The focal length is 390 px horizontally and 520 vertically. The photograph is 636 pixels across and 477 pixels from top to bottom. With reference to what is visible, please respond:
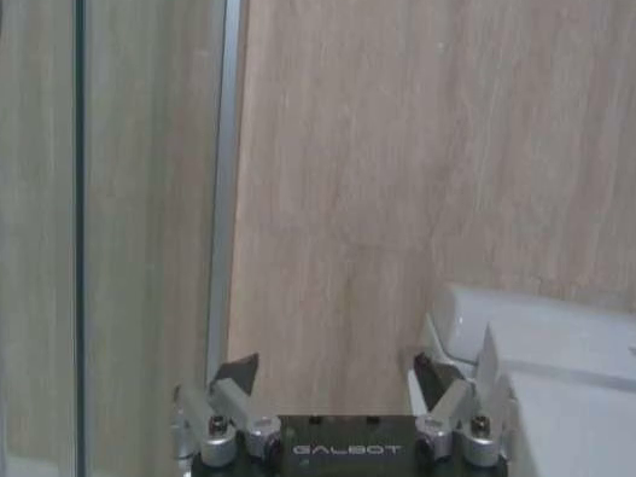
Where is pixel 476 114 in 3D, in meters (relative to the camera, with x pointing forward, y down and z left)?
(0.674, -0.161, -0.274)

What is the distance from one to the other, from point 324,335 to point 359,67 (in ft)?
1.22

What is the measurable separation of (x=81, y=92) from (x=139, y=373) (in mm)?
292

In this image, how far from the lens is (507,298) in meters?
0.60

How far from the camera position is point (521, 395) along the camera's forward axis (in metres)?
0.41

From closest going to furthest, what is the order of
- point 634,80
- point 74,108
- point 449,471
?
1. point 449,471
2. point 74,108
3. point 634,80

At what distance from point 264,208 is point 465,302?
1.203ft

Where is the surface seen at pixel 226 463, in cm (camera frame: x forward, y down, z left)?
(12.3, 5.4, 2.9)

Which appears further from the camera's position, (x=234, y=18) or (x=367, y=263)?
(x=367, y=263)

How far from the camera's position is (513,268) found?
710 millimetres

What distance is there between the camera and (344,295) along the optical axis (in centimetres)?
73.5

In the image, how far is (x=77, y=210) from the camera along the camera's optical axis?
14.30 inches

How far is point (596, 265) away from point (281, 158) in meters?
0.59

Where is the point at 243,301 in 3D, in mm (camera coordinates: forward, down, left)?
(747, 91, 143)

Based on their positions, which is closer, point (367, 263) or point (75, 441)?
point (75, 441)

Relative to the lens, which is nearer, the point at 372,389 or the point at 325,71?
the point at 325,71

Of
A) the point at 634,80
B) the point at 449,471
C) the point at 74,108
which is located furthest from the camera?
the point at 634,80

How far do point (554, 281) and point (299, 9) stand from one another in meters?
0.59

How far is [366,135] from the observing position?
0.69 m

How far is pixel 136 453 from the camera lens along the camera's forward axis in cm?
56.7

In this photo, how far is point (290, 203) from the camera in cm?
71.9

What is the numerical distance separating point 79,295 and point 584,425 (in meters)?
0.50

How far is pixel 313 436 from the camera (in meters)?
0.13
